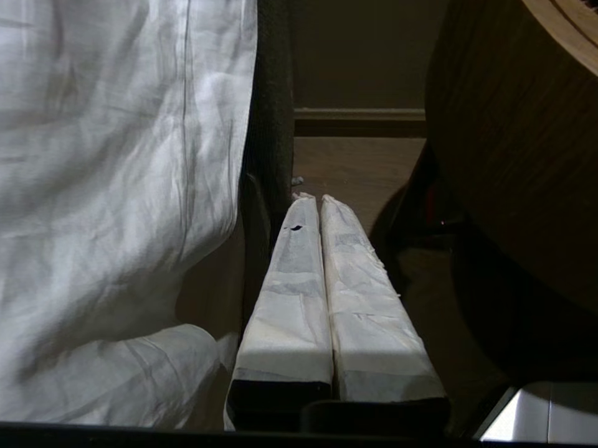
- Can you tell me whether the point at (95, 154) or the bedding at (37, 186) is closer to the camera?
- the bedding at (37, 186)
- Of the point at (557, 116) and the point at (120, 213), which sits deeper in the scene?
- the point at (557, 116)
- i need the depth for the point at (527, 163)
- 9.8 inches
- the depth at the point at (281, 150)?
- 21.0 inches
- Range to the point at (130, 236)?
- 6.8 inches
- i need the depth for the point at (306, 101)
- 32.4 inches
